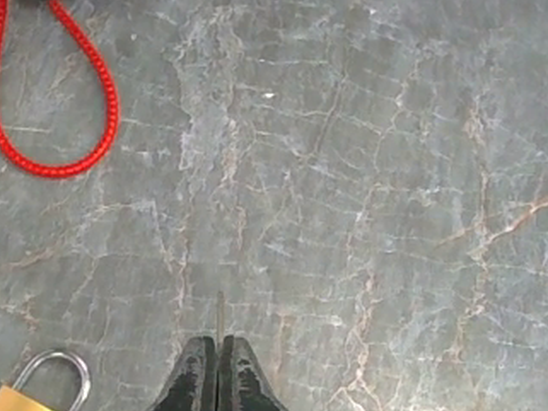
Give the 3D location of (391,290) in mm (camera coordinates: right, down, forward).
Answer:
(55, 41, 353)

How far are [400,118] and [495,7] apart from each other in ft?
0.307

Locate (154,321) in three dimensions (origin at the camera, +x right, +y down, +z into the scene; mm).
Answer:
(-54, 53, 329)

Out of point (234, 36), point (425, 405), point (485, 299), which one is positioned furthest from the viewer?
point (234, 36)

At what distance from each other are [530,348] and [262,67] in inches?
7.54

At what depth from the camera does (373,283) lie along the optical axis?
35.3 cm

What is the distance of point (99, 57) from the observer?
1.206 feet

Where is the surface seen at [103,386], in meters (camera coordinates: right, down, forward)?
(-0.075, 0.079, 0.315)

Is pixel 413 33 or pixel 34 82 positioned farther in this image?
pixel 413 33

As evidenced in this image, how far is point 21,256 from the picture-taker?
0.330 meters

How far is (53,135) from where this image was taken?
13.93 inches

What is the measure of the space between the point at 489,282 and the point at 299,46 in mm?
154

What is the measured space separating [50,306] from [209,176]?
0.097 metres

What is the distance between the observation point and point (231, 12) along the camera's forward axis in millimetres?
396

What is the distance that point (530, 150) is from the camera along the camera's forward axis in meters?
0.393

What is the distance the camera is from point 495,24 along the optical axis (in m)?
0.420

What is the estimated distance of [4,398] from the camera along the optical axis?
29.5cm

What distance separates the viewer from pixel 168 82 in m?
0.374

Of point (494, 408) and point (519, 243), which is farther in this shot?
point (519, 243)

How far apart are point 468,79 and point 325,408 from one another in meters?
0.192

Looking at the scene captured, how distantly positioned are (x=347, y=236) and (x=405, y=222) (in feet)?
0.100

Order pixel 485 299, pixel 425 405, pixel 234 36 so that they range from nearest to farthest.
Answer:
pixel 425 405 → pixel 485 299 → pixel 234 36

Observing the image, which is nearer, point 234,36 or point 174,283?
point 174,283
